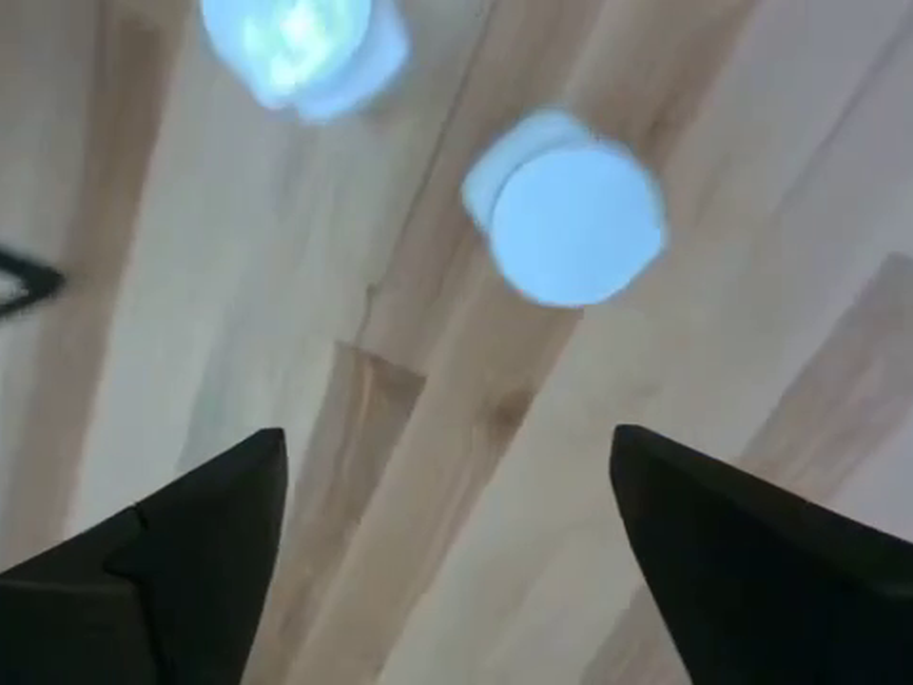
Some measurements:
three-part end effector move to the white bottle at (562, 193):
right: 1.2 inches, up: 1.6 inches, forward: 2.0 inches
